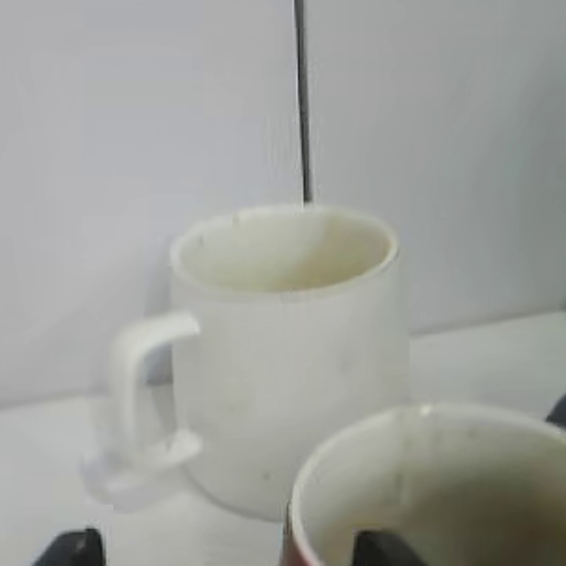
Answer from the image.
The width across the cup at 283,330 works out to 10.8 centimetres.
